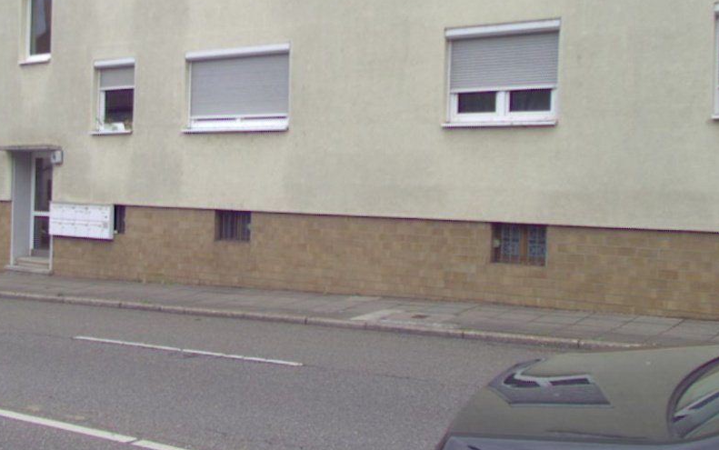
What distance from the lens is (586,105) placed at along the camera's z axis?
12606 millimetres

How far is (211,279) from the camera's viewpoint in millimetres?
15701

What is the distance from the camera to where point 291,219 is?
14.9m

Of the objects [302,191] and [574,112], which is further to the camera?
[302,191]

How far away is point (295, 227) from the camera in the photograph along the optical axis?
48.6 feet

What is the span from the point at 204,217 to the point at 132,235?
1.76 m

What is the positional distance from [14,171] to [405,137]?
29.6 feet

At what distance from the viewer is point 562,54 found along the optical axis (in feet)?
42.0

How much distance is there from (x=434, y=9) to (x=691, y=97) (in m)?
3.66

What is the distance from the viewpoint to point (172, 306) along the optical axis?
13.4m

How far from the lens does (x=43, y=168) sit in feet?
63.2

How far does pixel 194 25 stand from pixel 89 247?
4.74m

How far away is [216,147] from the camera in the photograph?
15544 millimetres

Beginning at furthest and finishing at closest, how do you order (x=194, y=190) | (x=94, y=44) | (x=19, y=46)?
(x=19, y=46)
(x=94, y=44)
(x=194, y=190)

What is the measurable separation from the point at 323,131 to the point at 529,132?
10.7 ft

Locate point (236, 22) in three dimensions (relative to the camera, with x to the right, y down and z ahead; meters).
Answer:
(-2.08, -3.37, 15.28)

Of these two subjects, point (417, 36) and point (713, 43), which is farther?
point (417, 36)

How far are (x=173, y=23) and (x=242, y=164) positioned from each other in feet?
9.65

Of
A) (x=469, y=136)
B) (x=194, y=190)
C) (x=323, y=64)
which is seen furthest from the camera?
(x=194, y=190)

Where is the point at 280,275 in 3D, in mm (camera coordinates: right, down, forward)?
(-1312, 818, 15006)

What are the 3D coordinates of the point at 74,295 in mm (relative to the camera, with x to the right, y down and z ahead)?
(-4859, 1204, 15019)

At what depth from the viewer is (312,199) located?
1461 cm

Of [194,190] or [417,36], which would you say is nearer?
[417,36]
